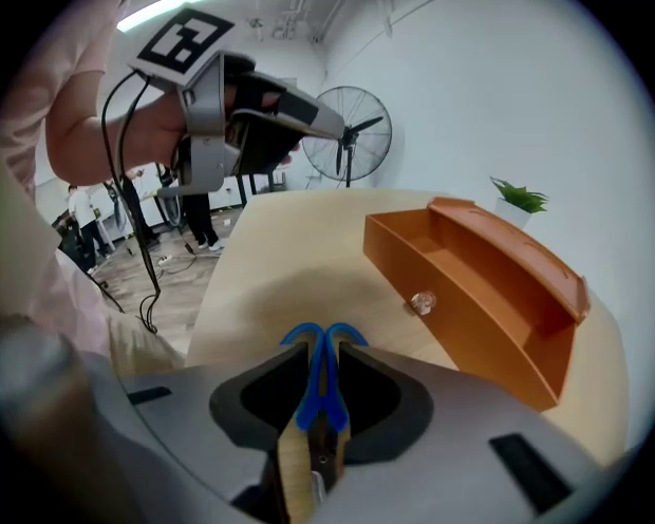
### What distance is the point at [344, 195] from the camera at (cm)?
48.9 cm

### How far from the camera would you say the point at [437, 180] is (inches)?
30.0 in

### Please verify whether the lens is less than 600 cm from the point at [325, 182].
yes

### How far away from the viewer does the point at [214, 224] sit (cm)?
210.7 cm

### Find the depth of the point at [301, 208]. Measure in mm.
384 mm

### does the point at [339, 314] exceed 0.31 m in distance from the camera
no

